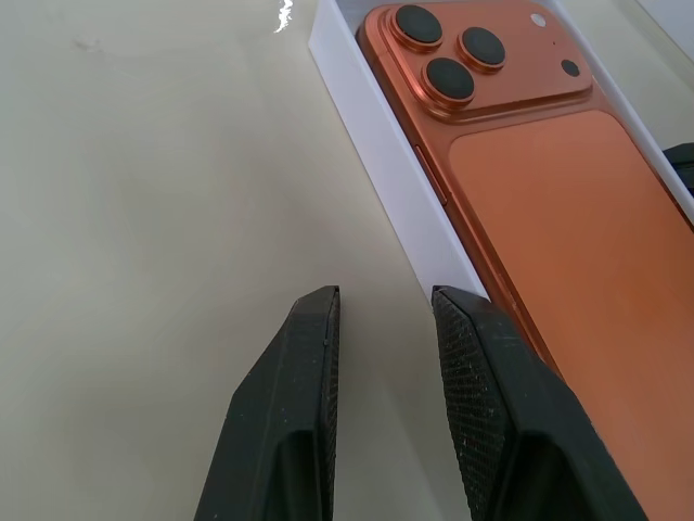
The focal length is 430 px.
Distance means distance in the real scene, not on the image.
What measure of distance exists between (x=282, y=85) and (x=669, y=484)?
134 mm

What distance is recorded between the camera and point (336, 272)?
106mm

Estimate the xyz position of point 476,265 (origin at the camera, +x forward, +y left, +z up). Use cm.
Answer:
(10.2, -3.1, -0.1)

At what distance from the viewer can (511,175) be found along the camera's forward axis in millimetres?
111

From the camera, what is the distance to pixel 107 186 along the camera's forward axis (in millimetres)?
100

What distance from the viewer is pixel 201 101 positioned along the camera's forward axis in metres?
0.113

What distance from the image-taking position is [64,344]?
0.283 ft

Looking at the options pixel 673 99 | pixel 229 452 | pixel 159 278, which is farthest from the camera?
pixel 673 99

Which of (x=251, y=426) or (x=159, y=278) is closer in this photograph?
(x=251, y=426)

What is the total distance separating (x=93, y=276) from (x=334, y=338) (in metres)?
0.055

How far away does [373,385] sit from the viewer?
0.095 meters

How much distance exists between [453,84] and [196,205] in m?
0.073

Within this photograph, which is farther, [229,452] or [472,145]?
[472,145]

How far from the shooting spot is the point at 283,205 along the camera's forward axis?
0.110m

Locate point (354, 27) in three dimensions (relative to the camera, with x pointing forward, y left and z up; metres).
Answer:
(0.121, -0.002, 0.067)

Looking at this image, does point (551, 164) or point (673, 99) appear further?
point (673, 99)

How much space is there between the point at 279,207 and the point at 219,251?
1.9 cm

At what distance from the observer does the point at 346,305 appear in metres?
0.103

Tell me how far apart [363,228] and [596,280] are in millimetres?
59

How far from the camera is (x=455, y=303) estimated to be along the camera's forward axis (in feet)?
0.301

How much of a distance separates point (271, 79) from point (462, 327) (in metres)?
0.088

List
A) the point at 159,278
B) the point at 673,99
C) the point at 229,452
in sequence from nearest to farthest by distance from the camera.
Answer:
the point at 229,452
the point at 159,278
the point at 673,99

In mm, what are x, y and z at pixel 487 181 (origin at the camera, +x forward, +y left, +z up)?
(108, -35, 20)
